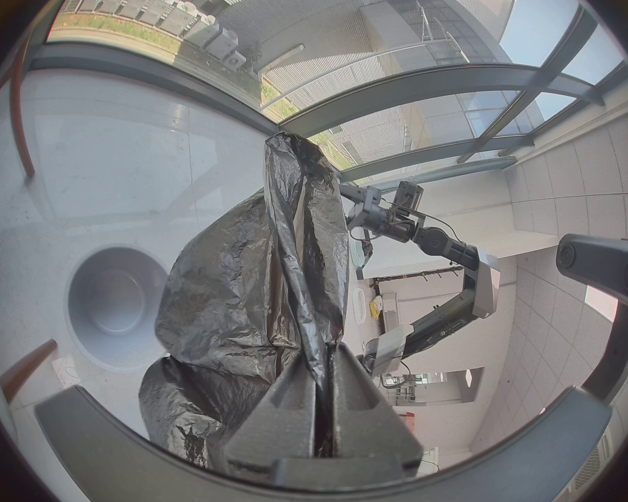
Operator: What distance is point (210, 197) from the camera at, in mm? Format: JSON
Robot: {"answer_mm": 658}
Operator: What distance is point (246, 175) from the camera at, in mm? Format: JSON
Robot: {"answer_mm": 856}
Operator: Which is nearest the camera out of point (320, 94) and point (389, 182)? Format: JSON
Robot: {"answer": "point (320, 94)"}
